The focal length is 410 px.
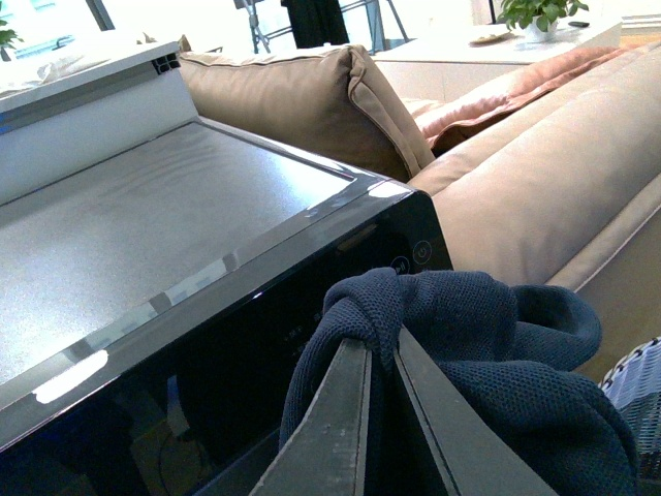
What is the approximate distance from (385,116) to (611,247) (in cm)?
37.2

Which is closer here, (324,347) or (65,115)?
(324,347)

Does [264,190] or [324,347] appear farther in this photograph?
[264,190]

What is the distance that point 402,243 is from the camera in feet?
1.00

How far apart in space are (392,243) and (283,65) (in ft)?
1.82

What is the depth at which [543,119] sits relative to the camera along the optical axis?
658 mm

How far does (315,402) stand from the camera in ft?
0.23

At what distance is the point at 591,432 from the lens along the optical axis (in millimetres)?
87

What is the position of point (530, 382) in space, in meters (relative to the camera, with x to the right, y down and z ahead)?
(0.042, 0.027, 0.087)

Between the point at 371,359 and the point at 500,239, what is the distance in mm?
430

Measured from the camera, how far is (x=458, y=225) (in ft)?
1.57

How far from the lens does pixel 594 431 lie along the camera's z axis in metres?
0.09

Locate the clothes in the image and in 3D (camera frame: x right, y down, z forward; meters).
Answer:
(485, 342), at (0.044, 0.025, 0.116)

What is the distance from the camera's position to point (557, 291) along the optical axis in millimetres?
145

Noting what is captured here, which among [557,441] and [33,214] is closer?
[557,441]

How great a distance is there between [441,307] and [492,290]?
18 mm

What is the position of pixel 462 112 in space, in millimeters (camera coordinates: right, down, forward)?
(349, -375, 1086)

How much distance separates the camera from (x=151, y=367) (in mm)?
225
